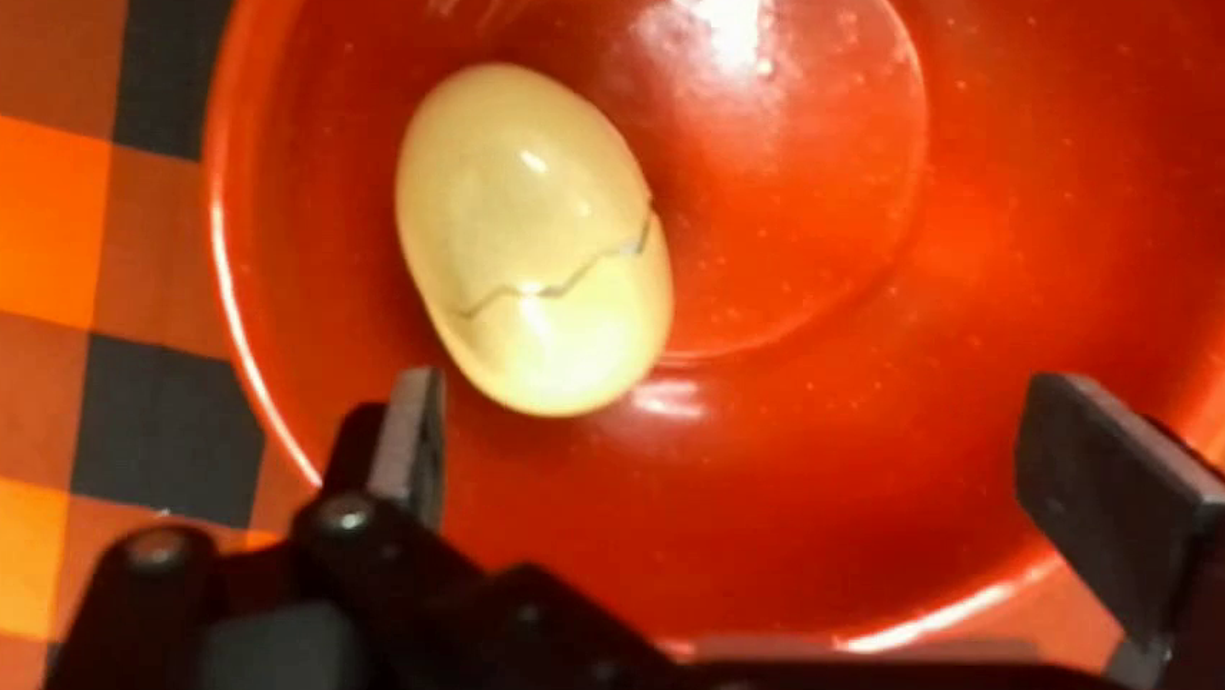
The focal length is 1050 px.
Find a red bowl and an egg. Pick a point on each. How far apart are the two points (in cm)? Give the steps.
Red bowl: at (1072, 203), depth ~ 19.0 cm
Egg: at (537, 239), depth ~ 17.0 cm
Gap across the image ~ 9.7 cm
Depth gap = 19.0 - 17.0 = 2.0 cm
Distance = sqrt(gap across the image**2 + depth gap**2) = sqrt(9.7**2 + 2.0**2) = 9.9 cm
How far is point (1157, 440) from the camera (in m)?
0.137
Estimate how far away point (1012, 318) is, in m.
0.200
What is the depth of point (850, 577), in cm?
19.8
